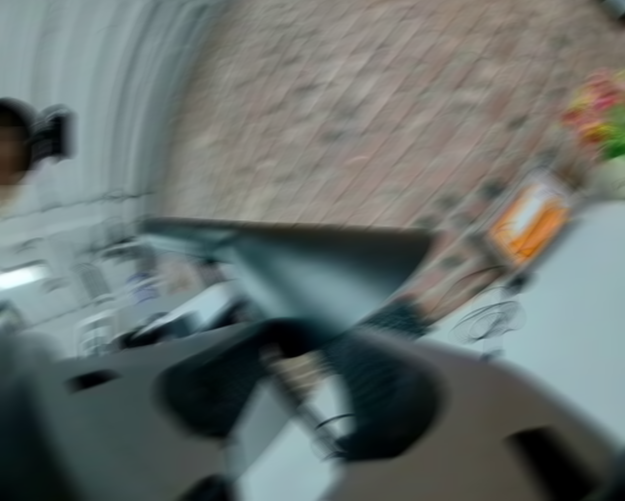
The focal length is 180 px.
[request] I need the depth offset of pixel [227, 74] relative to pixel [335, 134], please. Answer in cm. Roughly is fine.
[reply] 10
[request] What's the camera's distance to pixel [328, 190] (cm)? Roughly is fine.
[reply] 52
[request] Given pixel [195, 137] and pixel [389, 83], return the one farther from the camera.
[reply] pixel [195, 137]
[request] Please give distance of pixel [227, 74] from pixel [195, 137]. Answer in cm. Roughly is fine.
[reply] 37
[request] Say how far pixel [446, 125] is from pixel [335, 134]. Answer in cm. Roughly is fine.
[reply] 28
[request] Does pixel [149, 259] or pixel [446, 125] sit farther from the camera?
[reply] pixel [149, 259]
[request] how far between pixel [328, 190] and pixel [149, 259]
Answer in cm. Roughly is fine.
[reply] 220
